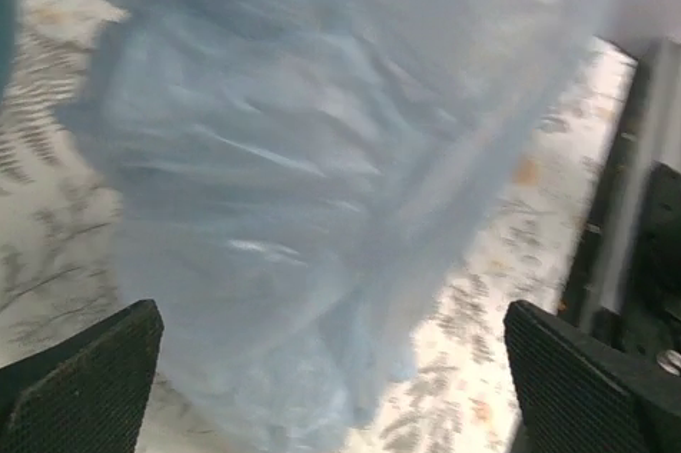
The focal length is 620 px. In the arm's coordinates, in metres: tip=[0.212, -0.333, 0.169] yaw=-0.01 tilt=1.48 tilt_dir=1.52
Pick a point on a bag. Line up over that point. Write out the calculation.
Bag: pixel (306, 196)
Spot straight below the gripper: (233, 435)
Error right in the image ≈ -0.007 m, after correcting for the viewing angle (in raw pixels, the point is right of the landing spot)
Error up in the image ≈ 0.034 m
Image right, in the arm's axes = (cos(yaw), sin(yaw)) = (cos(-0.01), sin(-0.01)) = (1.000, -0.010)
Image up, in the arm's axes = (-sin(yaw), cos(yaw)) = (0.010, 1.000)
Move = error right × image right + error up × image up = -0.007 × (1.000, -0.010) + 0.034 × (0.010, 1.000) = (-0.007, 0.034) m
Target = tip + move = (0.212, -0.333) + (-0.007, 0.034) = (0.205, -0.299) m
Length of the move = √((-0.007)² + 0.034²) = 0.035 m
Lined up to begin with (within 0.02 m)? 0.035 ≥ 0.02, so no
